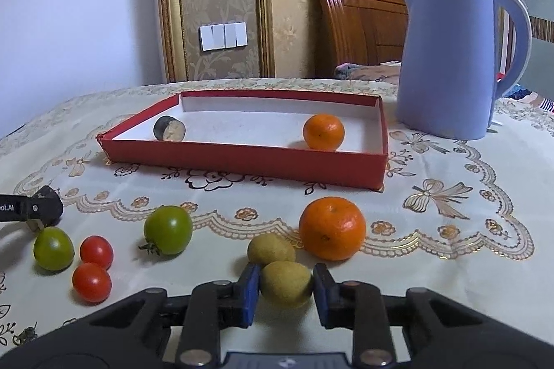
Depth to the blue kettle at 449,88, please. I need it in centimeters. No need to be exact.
I'd say 35 cm.
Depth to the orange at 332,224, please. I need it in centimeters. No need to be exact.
I'd say 19 cm.
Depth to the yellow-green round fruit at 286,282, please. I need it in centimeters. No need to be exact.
I'd say 13 cm.
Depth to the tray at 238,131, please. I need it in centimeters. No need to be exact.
I'd say 40 cm.
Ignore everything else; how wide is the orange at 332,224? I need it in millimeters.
It measures about 44 mm.
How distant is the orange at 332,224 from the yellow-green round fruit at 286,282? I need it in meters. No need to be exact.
The distance is about 0.07 m.
